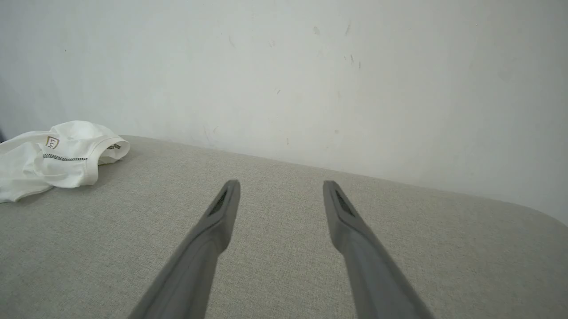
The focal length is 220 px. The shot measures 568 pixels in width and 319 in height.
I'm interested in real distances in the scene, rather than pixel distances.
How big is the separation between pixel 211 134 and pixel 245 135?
11.6 cm

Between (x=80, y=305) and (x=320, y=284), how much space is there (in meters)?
0.24

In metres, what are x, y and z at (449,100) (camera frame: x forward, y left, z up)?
(0.420, -0.331, 0.115)

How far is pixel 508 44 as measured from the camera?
1.151 feet

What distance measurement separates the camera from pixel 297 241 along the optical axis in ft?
0.88

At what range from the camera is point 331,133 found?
53.3cm

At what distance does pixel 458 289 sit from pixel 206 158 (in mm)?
443

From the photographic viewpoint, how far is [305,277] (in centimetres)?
22.8

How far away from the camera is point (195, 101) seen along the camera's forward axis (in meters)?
0.62

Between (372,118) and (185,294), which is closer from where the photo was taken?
(185,294)

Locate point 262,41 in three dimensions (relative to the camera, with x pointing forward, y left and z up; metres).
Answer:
(0.481, 0.042, 0.261)

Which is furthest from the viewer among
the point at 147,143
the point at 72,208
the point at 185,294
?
the point at 147,143

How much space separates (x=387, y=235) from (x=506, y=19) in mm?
411

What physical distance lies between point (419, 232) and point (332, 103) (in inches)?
12.37

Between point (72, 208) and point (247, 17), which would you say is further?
point (247, 17)

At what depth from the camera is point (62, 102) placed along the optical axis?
0.82m

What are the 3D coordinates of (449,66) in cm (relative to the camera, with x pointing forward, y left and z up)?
(39.3, -31.2, 17.3)

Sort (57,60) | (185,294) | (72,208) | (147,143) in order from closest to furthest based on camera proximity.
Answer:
(185,294)
(72,208)
(147,143)
(57,60)

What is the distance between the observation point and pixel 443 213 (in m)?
0.33

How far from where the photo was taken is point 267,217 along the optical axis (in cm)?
30.3

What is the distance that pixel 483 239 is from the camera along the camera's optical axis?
0.29 m

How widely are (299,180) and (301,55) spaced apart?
274 mm

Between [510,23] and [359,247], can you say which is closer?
[359,247]
